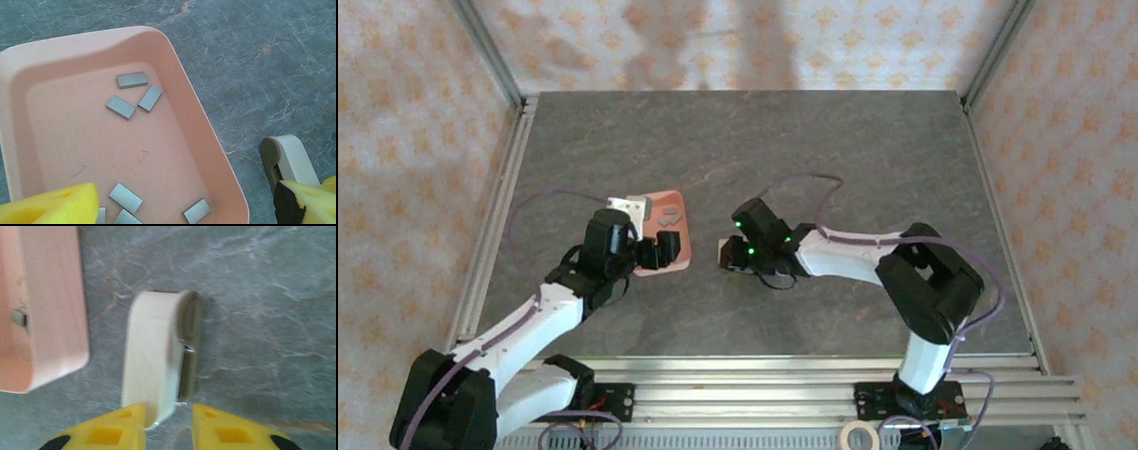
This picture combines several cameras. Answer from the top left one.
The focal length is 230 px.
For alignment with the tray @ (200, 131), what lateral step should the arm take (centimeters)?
1.2 centimeters right.
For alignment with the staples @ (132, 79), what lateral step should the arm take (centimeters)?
5.0 centimeters left.
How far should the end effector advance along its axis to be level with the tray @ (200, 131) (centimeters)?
Around 9.0 centimeters.
